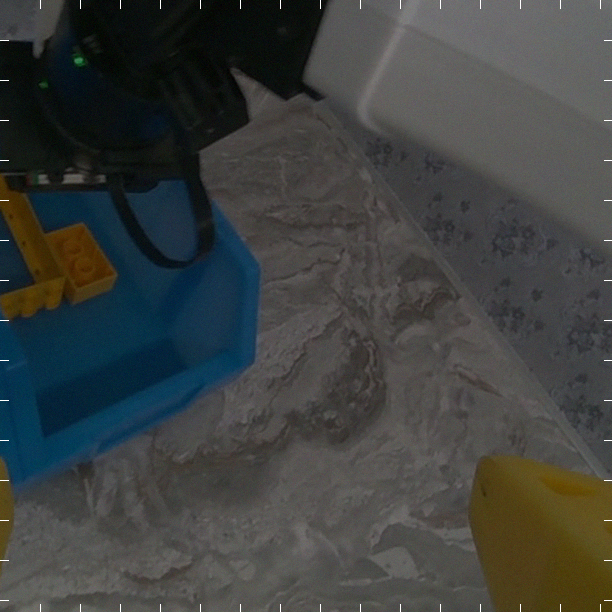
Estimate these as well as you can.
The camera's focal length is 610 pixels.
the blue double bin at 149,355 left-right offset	Left by 2.4 in
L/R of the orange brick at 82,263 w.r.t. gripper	Left
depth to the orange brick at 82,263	16.1 in
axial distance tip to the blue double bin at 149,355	10.8 in
